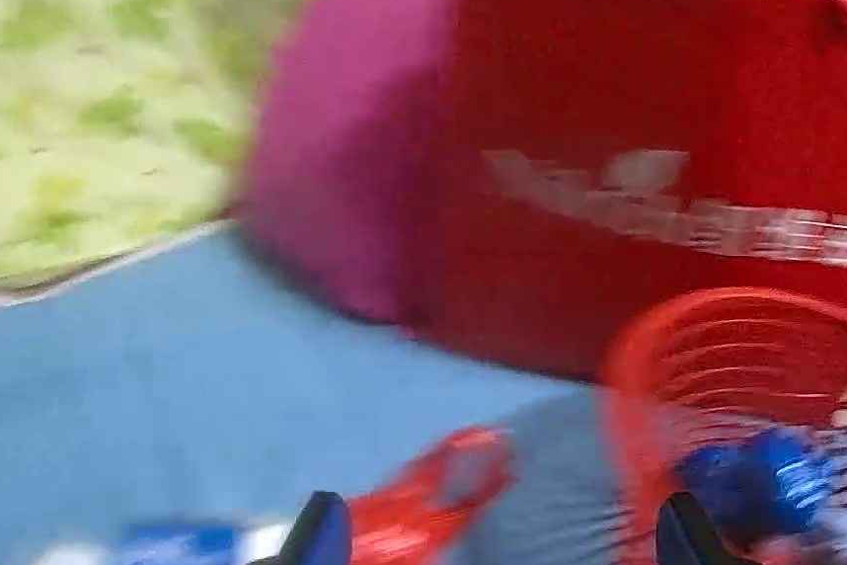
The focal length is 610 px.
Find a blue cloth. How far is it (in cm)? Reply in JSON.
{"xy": [107, 382], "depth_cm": 45.4}
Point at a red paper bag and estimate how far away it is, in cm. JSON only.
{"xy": [699, 165], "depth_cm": 31.4}
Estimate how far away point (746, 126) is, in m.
0.291
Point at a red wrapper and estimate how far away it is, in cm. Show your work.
Position in the image: (432, 511)
Edge pixels: (401, 473), (448, 547)
Span in pixels = sqrt((448 - 401)**2 + (547 - 473)**2) = 88 px
Actual span ~ 5.2 cm
Distance from the camera = focal length * actual span / span in pixels = 610 * 5.2 / 88 = 36.0 cm
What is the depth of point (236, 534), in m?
0.296
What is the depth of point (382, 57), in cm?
46.6
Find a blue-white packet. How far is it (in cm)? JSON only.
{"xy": [186, 555], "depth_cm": 28.6}
